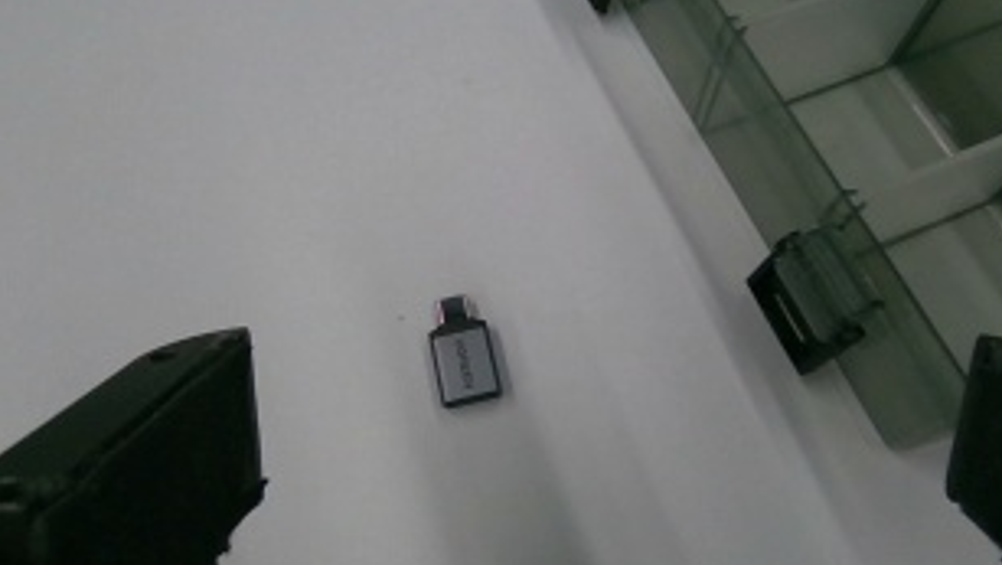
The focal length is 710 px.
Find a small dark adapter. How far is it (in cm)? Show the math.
Position in the image: (461, 347)
Endpoints: (448, 298), (473, 399)
Span in pixels = √((473 − 448)² + (399 − 298)²) = 104 px
True span ≈ 2.6 cm
Distance = focal length × true span / span in pixels = 710 × 2.6 / 104 = 17.8 cm
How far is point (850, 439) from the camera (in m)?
0.167
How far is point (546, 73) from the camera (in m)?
0.207
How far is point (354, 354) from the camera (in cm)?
17.6
